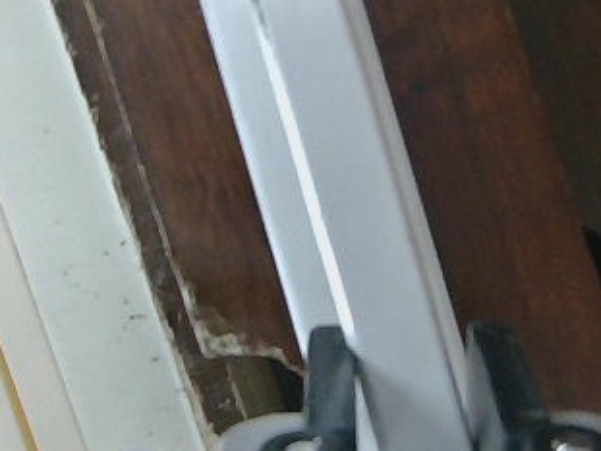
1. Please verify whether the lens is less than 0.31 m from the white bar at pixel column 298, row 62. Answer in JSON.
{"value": true}
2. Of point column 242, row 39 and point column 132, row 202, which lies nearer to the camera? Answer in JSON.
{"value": "point column 242, row 39"}
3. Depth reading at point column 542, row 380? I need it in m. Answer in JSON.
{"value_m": 0.182}
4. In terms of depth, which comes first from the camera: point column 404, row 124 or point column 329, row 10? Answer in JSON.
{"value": "point column 329, row 10"}
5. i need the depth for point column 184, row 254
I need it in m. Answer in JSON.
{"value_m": 0.178}
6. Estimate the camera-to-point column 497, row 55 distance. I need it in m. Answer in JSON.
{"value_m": 0.178}
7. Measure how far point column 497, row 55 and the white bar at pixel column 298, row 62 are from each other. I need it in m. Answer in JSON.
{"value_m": 0.053}
